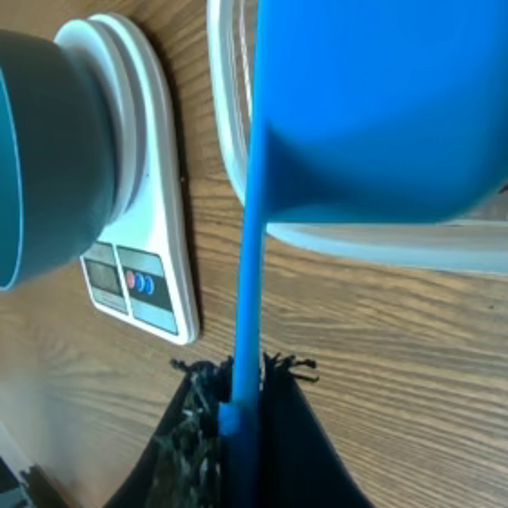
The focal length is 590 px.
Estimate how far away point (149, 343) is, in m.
0.45
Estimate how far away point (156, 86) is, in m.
0.36
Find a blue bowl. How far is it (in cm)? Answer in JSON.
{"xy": [29, 109], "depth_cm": 31.0}
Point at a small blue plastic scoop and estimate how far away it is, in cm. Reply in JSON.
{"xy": [412, 15], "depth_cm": 9.6}
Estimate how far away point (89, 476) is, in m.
0.59
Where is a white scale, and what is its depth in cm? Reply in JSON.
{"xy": [138, 278], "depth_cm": 40.1}
